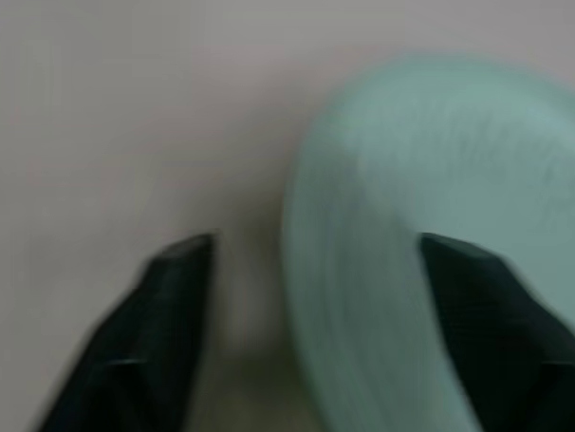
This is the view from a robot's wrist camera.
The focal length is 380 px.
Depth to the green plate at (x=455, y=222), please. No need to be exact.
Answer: 5 inches
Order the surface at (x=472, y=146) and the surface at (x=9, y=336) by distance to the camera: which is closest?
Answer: The surface at (x=9, y=336)
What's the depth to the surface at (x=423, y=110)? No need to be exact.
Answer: 6 inches
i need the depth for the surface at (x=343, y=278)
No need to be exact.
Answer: 4 inches
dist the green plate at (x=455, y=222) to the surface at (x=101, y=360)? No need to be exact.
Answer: 5 inches
